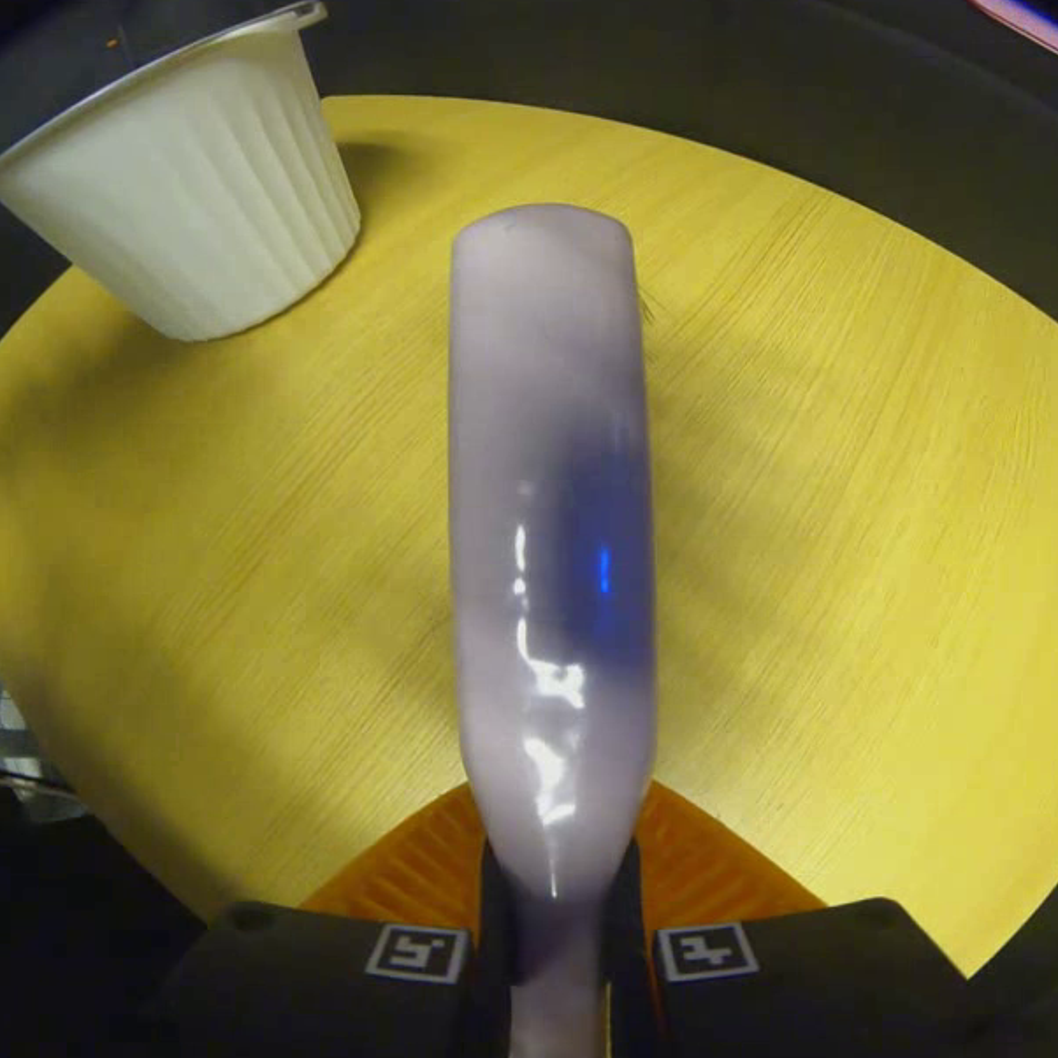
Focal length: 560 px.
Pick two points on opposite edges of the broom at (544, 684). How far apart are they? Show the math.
Real size ≈ 3.7 cm
Endpoints: (455, 688), (655, 681)
Apparent size = √((655 − 455)² + (688 − 681)²) = 200 px
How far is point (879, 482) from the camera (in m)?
0.232
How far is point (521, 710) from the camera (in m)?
0.094
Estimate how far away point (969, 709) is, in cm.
20.4
